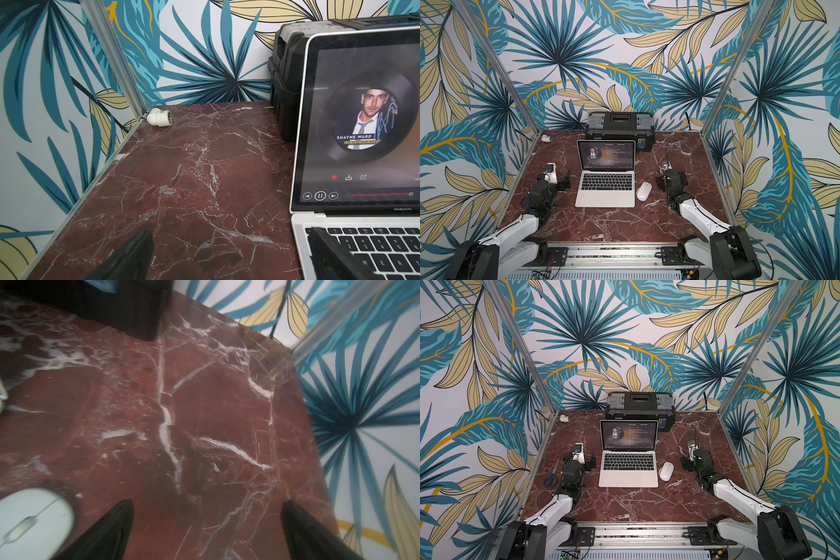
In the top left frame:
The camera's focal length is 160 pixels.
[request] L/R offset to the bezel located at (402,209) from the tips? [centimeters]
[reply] It's 23.4 centimeters right.
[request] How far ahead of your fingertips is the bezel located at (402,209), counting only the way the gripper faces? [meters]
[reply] Looks like 0.097 meters.
